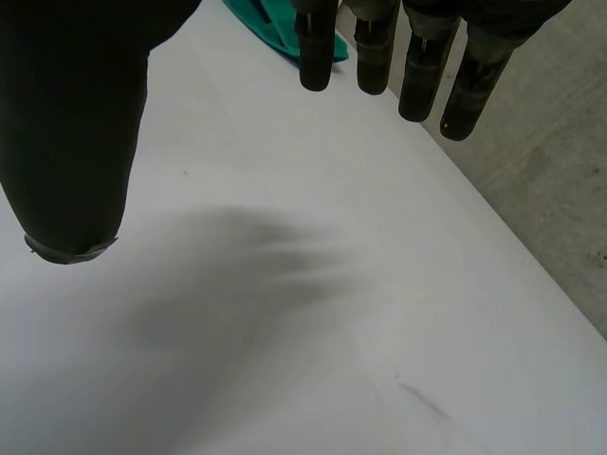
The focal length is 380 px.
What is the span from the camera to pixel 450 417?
0.241 m

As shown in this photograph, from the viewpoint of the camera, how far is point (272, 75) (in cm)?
44.6

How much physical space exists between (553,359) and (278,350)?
351mm

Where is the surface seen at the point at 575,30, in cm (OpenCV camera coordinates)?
(44.1, -31.1, 59.4)

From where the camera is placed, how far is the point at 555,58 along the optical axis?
613 millimetres

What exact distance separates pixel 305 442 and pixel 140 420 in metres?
0.075

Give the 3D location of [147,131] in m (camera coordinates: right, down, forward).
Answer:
(-0.102, -0.062, 0.249)

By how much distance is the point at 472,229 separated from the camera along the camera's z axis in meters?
0.515

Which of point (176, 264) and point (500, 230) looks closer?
point (176, 264)

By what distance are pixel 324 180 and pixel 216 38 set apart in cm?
21.9

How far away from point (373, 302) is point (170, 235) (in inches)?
5.94

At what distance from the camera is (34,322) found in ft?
0.467

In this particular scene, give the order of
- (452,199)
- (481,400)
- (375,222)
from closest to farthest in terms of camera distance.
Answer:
1. (481,400)
2. (375,222)
3. (452,199)

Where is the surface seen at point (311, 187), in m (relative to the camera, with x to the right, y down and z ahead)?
(0.010, -0.032, 0.327)

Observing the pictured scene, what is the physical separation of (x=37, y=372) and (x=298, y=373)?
11.5 cm

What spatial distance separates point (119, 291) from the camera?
0.547 feet

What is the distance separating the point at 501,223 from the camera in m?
0.646

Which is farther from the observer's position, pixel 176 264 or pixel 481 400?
pixel 481 400

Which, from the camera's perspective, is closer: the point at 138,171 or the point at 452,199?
the point at 138,171

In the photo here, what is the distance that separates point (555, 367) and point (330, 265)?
292 millimetres

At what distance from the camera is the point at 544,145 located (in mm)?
624

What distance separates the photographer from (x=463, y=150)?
0.720 m

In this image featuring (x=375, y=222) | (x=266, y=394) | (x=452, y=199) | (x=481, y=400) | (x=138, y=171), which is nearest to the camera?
(x=266, y=394)
